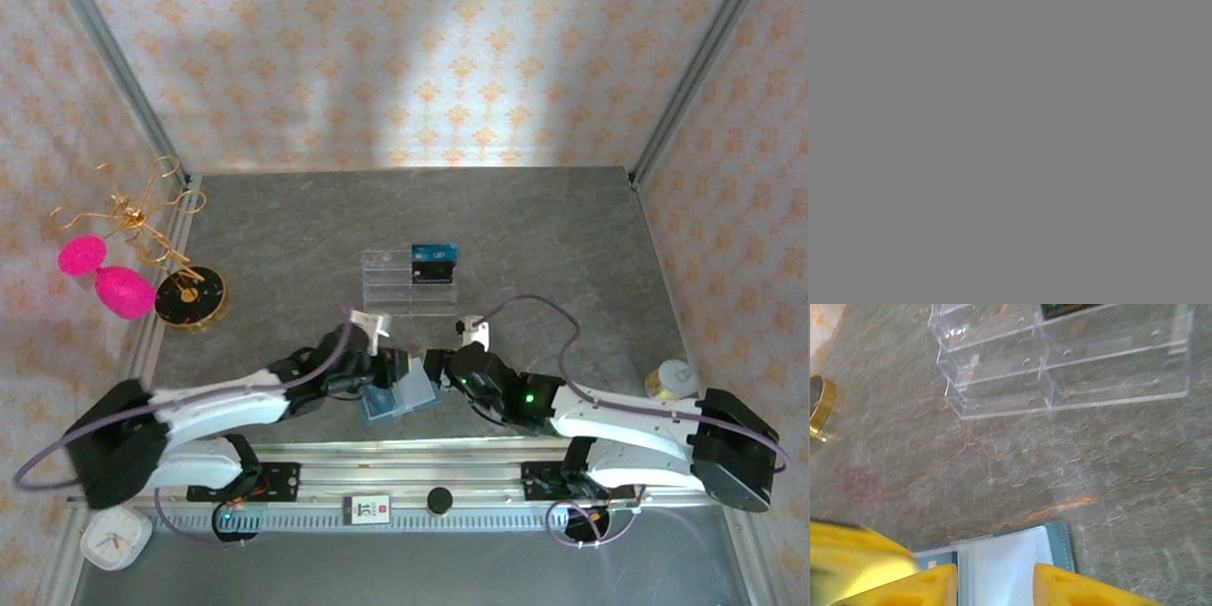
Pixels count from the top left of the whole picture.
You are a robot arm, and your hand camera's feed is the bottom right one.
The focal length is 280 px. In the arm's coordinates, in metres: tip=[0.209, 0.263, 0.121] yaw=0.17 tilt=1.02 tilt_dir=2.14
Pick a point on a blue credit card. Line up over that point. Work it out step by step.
Blue credit card: at (934, 558)
Where the gripper would land: (1085, 590)
Offset right in the image ≈ -0.126 m
Offset up in the image ≈ 0.029 m
Image right, in the arm's axes = (cos(yaw), sin(yaw)) = (cos(0.17), sin(0.17)) = (0.986, 0.169)
Image up, in the arm's axes = (-sin(yaw), cos(yaw)) = (-0.169, 0.986)
Move = offset right × image right + offset up × image up = -0.126 × (0.986, 0.169) + 0.029 × (-0.169, 0.986) = (-0.129, 0.007) m
New position = tip + move = (0.209, 0.263) + (-0.129, 0.007) = (0.080, 0.270) m
Distance to move = √((-0.129)² + 0.007²) = 0.129 m
Lined up before the move (within 0.02 m)? 0.129 ≥ 0.02, so no
